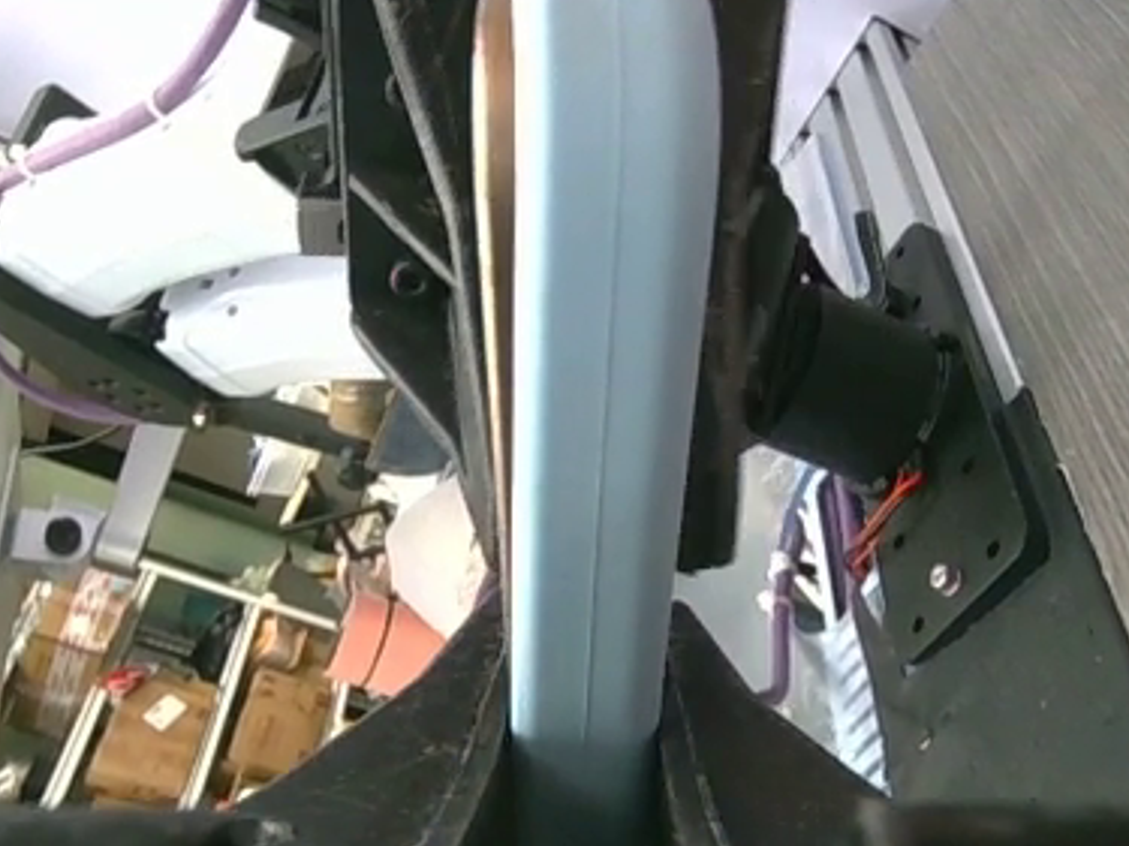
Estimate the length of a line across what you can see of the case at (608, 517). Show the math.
Physical size ≈ 1.2 cm
Edge pixels: (510, 517), (678, 517)
Apparent size = 678 - 510 = 168 px
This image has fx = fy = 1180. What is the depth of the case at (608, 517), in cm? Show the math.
Depth = focal length · physical size / apparent size = 1180 · 1.2 / 168 = 8.4 cm
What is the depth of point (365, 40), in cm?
17.8
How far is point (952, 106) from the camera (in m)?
0.524
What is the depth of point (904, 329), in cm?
42.1
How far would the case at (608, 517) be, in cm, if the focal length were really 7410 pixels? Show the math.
Depth = focal length · physical size / apparent size = 7410 · 1.2 / 168 = 52.9 cm
